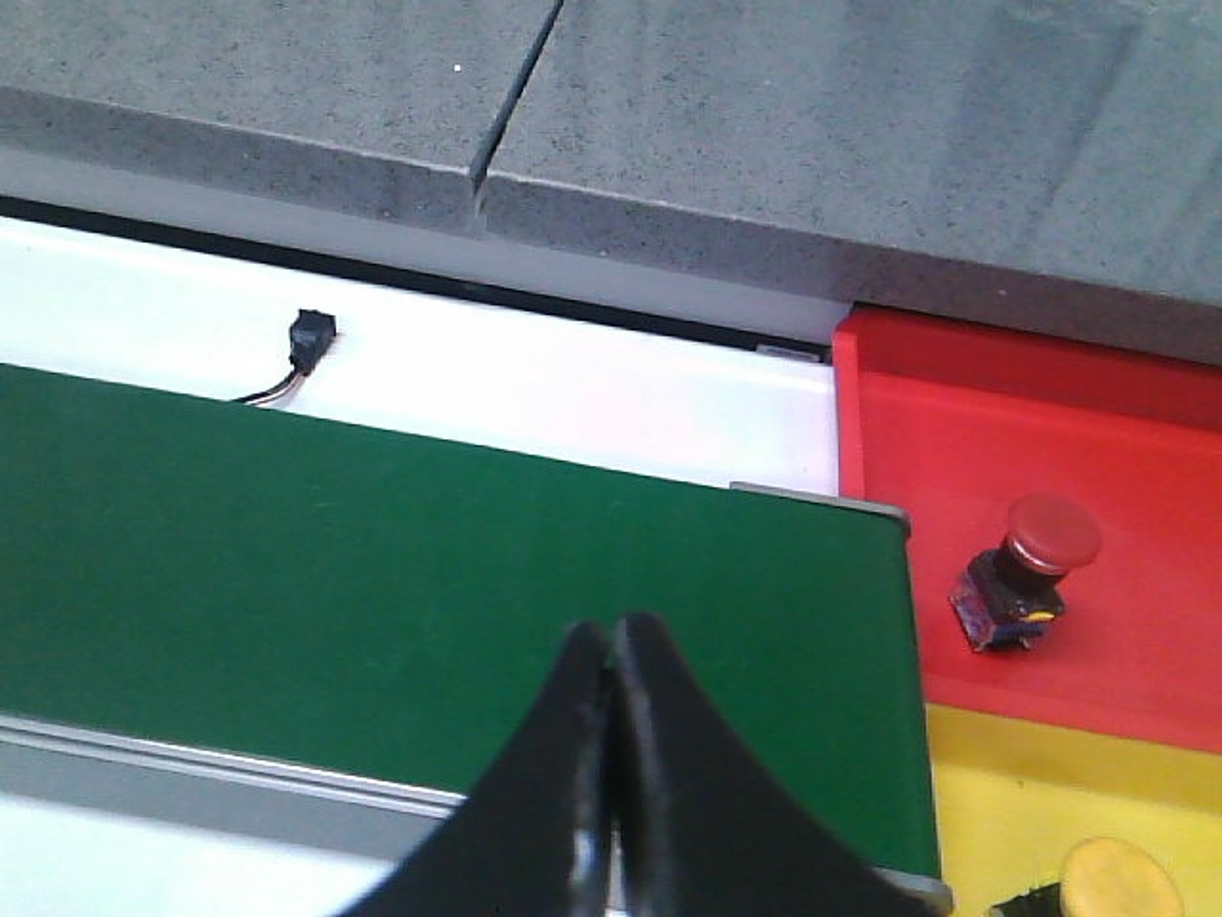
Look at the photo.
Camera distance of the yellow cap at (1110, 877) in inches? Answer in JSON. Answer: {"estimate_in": 11.8}
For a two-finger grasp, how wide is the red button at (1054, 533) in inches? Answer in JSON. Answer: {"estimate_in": 1.5}
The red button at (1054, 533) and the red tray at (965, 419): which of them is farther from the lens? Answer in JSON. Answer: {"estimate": "red tray"}
